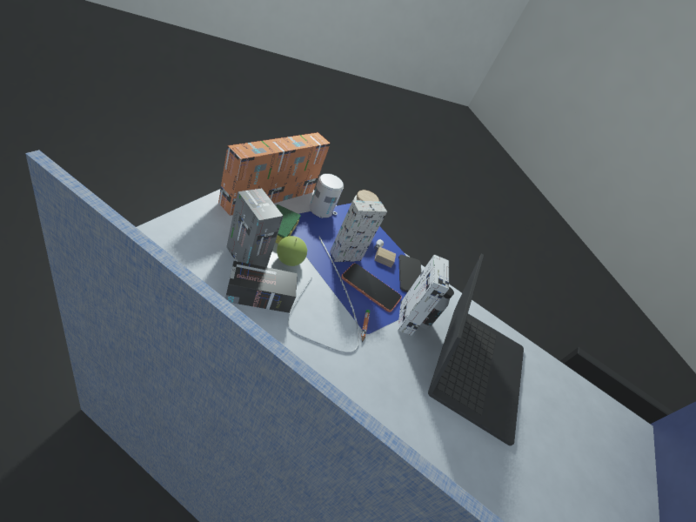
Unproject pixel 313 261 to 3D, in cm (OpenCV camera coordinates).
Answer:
(-9.0, 0.1, 105.6)

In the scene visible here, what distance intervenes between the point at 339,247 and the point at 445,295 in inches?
11.60

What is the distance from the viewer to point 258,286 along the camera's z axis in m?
0.860

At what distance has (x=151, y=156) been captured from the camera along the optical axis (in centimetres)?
216.6

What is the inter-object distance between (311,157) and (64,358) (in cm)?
104.3

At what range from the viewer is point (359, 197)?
113.9 centimetres

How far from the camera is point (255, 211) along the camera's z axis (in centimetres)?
84.6

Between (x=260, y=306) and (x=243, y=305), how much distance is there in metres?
0.037

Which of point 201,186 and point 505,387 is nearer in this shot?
point 505,387

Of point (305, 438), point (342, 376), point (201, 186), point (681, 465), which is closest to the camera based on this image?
point (305, 438)

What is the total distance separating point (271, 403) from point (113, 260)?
343 mm

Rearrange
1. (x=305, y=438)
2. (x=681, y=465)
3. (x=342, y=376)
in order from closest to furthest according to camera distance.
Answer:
1. (x=305, y=438)
2. (x=342, y=376)
3. (x=681, y=465)

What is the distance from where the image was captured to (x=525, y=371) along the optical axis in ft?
3.435

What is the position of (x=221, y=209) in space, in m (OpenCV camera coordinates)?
(-0.335, -0.137, 1.072)

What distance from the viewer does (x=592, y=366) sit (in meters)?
1.770

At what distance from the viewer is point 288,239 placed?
981 mm

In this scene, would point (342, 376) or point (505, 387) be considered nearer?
point (342, 376)

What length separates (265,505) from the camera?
0.821 m

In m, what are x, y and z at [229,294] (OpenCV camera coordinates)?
(-0.252, 0.071, 0.859)

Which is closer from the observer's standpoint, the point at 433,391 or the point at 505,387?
the point at 433,391

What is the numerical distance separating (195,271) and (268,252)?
166 mm

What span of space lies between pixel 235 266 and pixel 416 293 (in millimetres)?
419

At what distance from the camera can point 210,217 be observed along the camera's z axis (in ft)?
3.404
